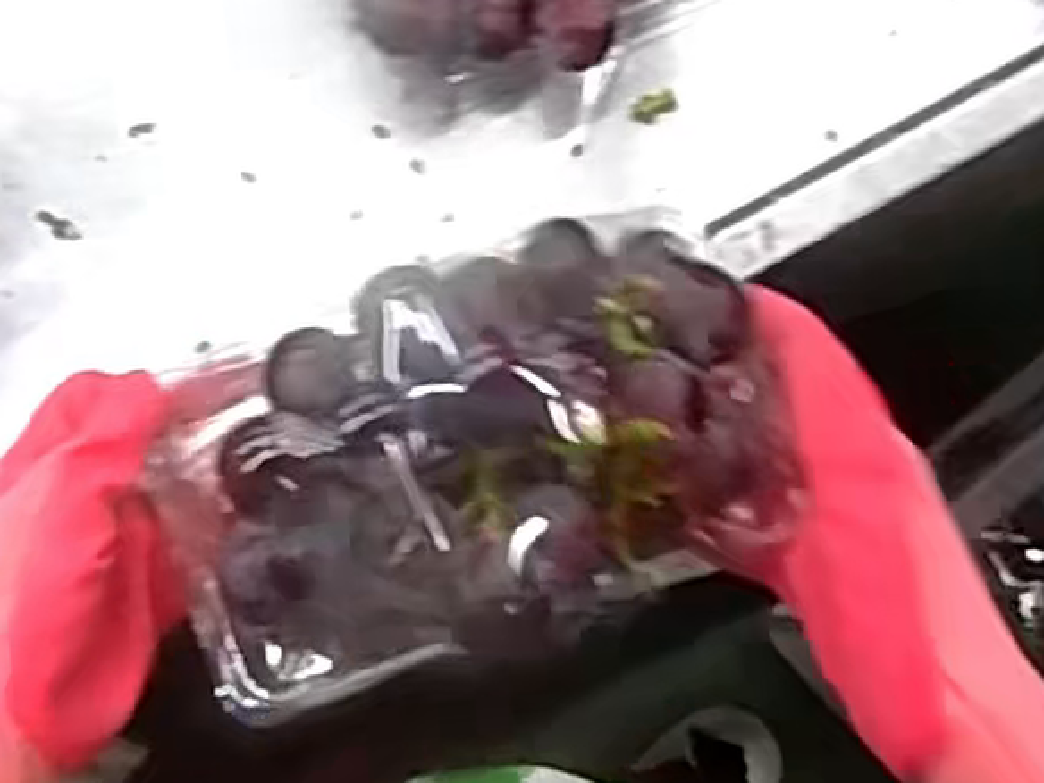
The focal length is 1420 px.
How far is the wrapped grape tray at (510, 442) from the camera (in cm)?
39.7
